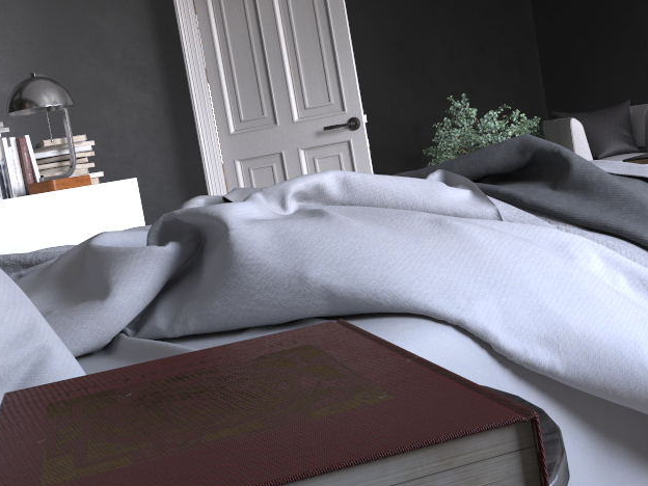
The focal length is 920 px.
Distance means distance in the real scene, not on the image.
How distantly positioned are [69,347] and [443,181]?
0.82 meters

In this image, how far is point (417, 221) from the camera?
1.65 metres

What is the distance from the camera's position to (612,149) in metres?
6.51

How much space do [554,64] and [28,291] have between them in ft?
25.2

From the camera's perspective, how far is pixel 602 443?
1719mm

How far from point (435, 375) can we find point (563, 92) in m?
8.52

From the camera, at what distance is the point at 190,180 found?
5.83 m

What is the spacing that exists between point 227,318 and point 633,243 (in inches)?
33.0

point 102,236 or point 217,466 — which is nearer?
point 217,466

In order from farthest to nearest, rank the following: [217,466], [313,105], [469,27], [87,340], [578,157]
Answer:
[469,27] > [313,105] > [578,157] > [87,340] > [217,466]

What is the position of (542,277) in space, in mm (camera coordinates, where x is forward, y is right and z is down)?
(1578, 376, 60)

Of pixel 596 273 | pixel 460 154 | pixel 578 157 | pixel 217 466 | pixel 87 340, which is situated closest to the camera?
pixel 217 466

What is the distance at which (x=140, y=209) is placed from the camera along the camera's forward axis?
4.79 meters

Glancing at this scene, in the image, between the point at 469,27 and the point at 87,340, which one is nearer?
the point at 87,340

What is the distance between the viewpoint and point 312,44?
556cm

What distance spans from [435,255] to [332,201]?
33 centimetres

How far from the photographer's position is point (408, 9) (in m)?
7.42

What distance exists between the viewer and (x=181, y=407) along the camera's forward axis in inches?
22.7

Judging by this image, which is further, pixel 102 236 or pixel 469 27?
pixel 469 27

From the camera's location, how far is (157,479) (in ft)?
1.47

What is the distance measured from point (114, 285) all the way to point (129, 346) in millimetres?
113

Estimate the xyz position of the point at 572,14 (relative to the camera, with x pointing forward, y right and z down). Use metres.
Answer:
(8.42, 2.30, -2.12)

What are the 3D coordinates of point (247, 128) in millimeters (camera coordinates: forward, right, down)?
(5887, -488, -735)
